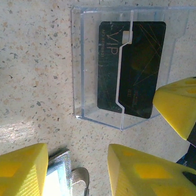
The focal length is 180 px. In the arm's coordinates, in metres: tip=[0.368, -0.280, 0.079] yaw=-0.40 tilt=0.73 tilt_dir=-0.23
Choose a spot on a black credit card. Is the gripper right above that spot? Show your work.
Black credit card: pixel (131, 68)
Spot straight below the gripper: (22, 108)
Error right in the picture ≈ 0.082 m
Error up in the picture ≈ 0.028 m
Picture right, in the arm's axes = (cos(yaw), sin(yaw)) = (cos(-0.40), sin(-0.40)) = (0.921, -0.389)
Picture up, in the arm's axes = (-sin(yaw), cos(yaw)) = (0.389, 0.921)
Move = error right × picture right + error up × picture up = 0.082 × (0.921, -0.389) + 0.028 × (0.389, 0.921) = (0.086, -0.006) m
Goal = tip + move = (0.368, -0.280) + (0.086, -0.006) = (0.454, -0.286) m
Length of the move = √(0.086² + (-0.006)²) = 0.086 m
Lined up (within 0.02 m)? 0.086 ≥ 0.02, so no
